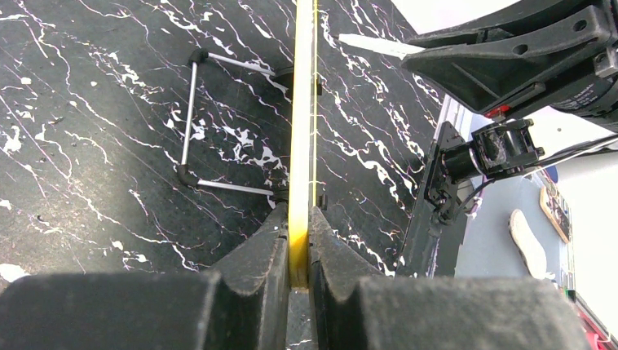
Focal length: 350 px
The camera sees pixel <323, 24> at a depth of 54.1 centimetres.
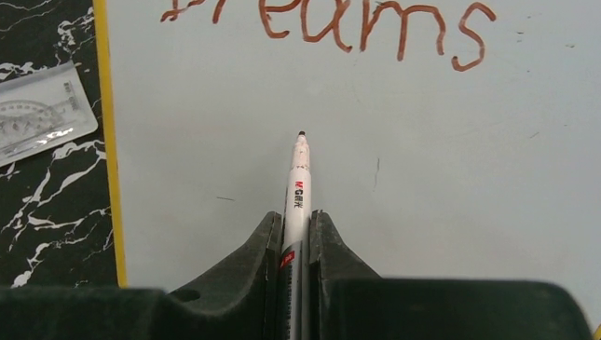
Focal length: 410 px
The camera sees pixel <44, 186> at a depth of 34.7 centimetres.
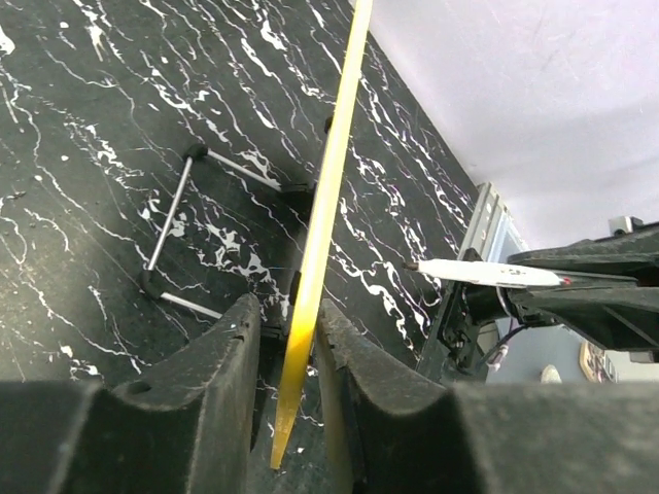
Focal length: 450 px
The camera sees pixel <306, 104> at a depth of 55.7 centimetres.
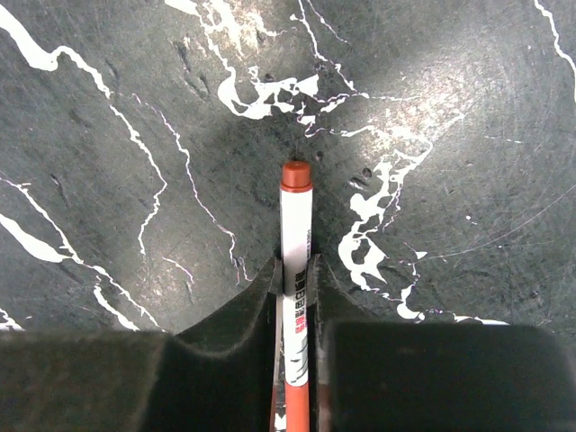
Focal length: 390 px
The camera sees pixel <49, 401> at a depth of 3.1 centimetres.
